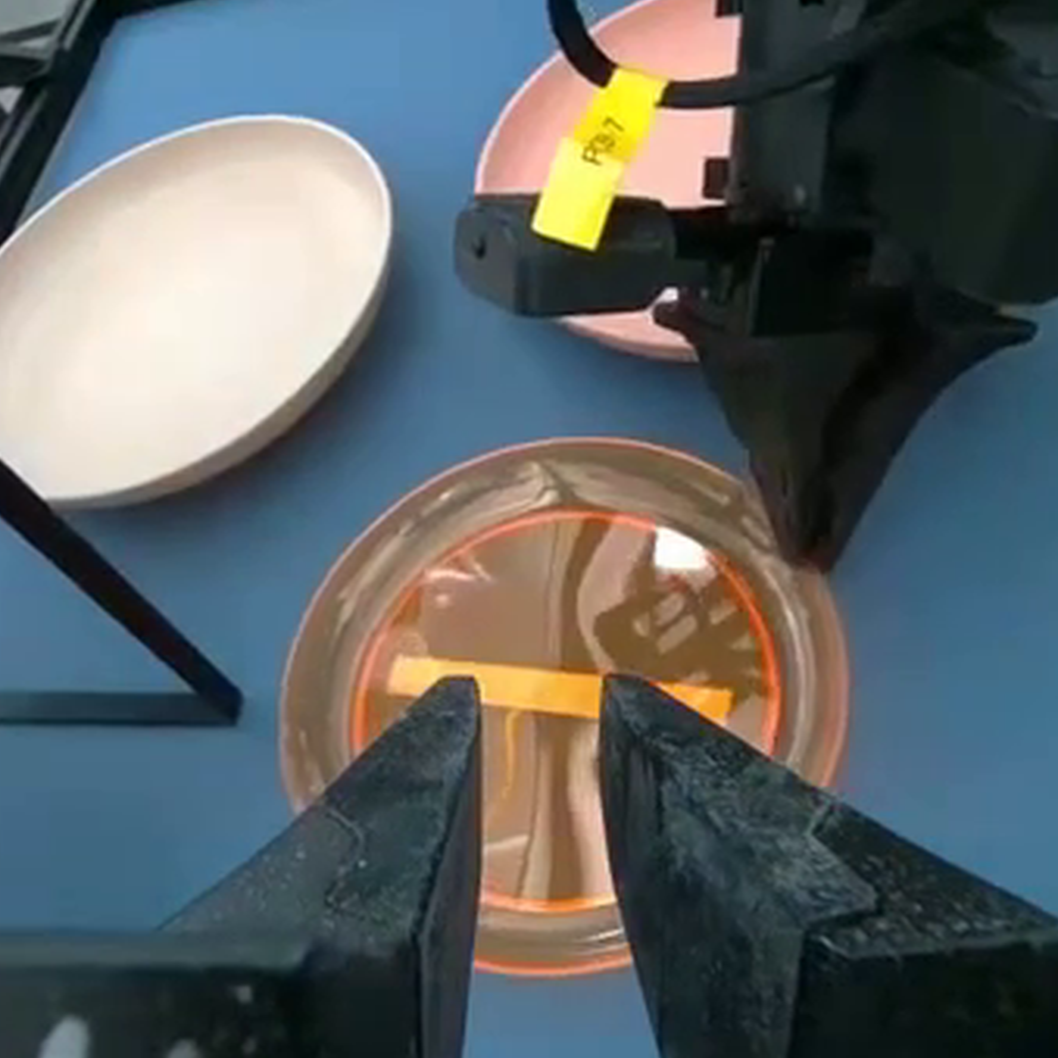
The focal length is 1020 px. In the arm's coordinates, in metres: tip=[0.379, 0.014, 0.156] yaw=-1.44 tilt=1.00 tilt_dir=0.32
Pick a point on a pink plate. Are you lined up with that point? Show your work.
Pink plate: pixel (660, 35)
Where the gripper would land if lowered vertically: (698, 1025)
Offset right in the picture ≈ 0.039 m, after correcting for the viewing angle (in raw pixels, the point is left of the landing spot)
Offset up in the picture ≈ 0.355 m
Picture right, in the arm's axes = (cos(yaw), sin(yaw)) = (cos(-1.44), sin(-1.44)) = (0.130, -0.991)
Picture up, in the arm's axes = (-sin(yaw), cos(yaw)) = (0.991, 0.130)
Move = offset right * picture right + offset up * picture up = 0.039 * (0.130, -0.991) + 0.355 * (0.991, 0.130) = (0.357, 0.008) m
New position = tip + move = (0.379, 0.014) + (0.357, 0.008) = (0.736, 0.022) m
Length of the move = sqrt(0.357^2 + 0.008^2) = 0.357 m
Lined up (within 0.02 m)? 0.357 >= 0.02, so no
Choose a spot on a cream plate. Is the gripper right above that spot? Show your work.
Cream plate: pixel (160, 319)
Where the gripper would land if lowered vertically: (698, 1025)
Offset right in the picture ≈ -0.180 m
Offset up in the picture ≈ 0.278 m
Picture right, in the arm's axes = (cos(yaw), sin(yaw)) = (cos(-1.44), sin(-1.44)) = (0.130, -0.991)
Picture up, in the arm's axes = (-sin(yaw), cos(yaw)) = (0.991, 0.130)
Move = offset right * picture right + offset up * picture up = -0.180 * (0.130, -0.991) + 0.278 * (0.991, 0.130) = (0.252, 0.215) m
New position = tip + move = (0.379, 0.014) + (0.252, 0.215) = (0.631, 0.229) m
Length of the move = sqrt(0.252^2 + 0.215^2) = 0.331 m
Lined up (within 0.02 m)? 0.331 >= 0.02, so no
